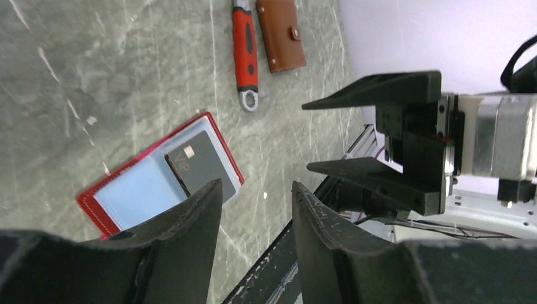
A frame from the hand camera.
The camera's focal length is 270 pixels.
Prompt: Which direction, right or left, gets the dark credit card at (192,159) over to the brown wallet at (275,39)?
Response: right

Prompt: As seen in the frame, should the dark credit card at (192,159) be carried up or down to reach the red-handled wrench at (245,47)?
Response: up

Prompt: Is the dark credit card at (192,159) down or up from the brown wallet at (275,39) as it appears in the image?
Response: down

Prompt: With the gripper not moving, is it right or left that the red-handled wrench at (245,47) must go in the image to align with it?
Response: right

